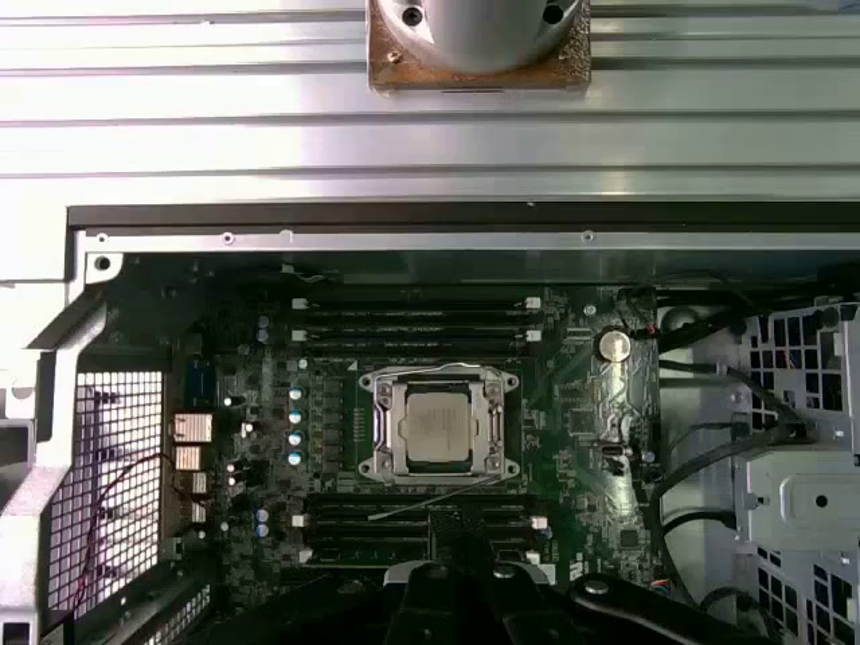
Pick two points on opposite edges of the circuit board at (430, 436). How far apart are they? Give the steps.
Actual span ~ 28.2 cm
Edges: (219, 450), (657, 421)
Span in pixels = sqrt((657 - 219)**2 + (450 - 421)**2) = 439 px
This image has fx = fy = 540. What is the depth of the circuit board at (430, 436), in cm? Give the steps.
Distance from the camera = focal length * actual span / span in pixels = 540 * 28.2 / 439 = 34.7 cm
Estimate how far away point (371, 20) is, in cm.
28.9
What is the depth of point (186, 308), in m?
0.305
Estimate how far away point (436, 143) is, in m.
0.287
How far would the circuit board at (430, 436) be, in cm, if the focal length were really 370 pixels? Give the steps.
Distance from the camera = focal length * actual span / span in pixels = 370 * 28.2 / 439 = 23.8 cm
